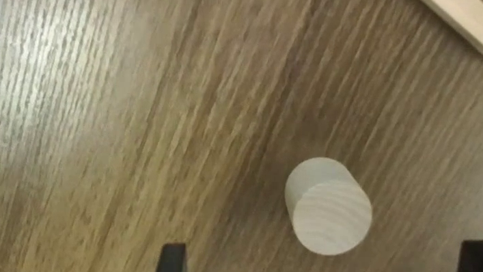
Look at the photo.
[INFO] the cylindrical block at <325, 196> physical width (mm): 29
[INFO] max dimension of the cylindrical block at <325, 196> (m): 0.041
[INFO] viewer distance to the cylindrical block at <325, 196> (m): 0.185
